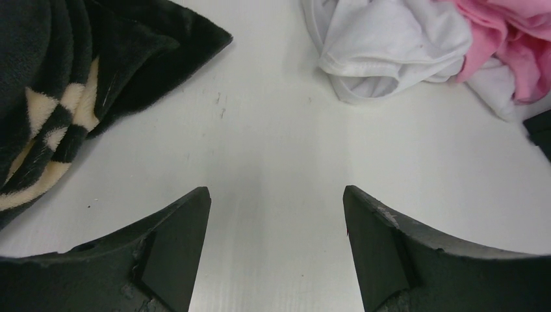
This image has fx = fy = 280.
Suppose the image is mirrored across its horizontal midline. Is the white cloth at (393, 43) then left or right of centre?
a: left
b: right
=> b
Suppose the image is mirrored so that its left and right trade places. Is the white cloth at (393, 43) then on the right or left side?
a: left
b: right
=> a
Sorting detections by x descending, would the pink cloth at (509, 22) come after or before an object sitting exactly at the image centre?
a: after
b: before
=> b
